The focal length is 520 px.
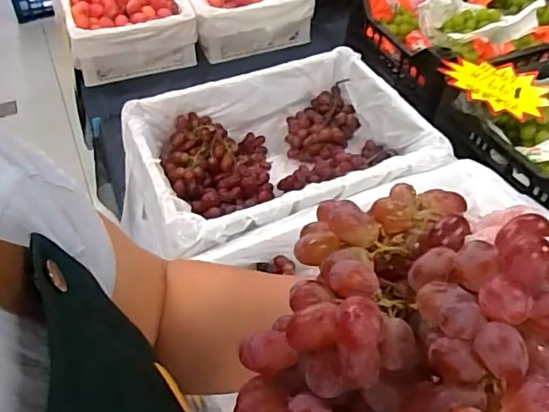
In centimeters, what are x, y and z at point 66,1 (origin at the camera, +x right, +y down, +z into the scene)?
(-46.9, -46.1, 113.7)

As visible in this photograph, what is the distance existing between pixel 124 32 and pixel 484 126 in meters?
0.731

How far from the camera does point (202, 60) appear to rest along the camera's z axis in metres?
1.182

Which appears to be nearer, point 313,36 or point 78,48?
point 78,48

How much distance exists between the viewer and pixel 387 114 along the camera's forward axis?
85.7 cm

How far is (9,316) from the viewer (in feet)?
0.645

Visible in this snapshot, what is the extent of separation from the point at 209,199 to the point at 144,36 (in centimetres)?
49.9

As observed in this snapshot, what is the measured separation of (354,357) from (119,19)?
1083 millimetres

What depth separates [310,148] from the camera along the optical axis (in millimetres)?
889

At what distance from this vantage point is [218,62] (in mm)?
1179

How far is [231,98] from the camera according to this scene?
2.921 feet

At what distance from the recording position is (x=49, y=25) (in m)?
2.553

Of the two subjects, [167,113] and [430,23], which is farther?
[430,23]

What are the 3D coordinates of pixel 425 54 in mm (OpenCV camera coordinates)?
(275, -277, 963)

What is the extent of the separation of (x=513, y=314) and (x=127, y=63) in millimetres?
1054

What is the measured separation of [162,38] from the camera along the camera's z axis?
3.633ft

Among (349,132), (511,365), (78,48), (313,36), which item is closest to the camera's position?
(511,365)

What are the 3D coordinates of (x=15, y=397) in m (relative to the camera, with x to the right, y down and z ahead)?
(-0.092, 0.068, 0.184)

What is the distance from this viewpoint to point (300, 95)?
0.940m

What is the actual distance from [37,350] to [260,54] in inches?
43.24

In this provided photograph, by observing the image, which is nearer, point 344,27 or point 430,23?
point 430,23

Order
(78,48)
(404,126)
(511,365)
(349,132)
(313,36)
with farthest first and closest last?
(313,36) > (78,48) > (349,132) > (404,126) > (511,365)

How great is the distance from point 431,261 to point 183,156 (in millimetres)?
626
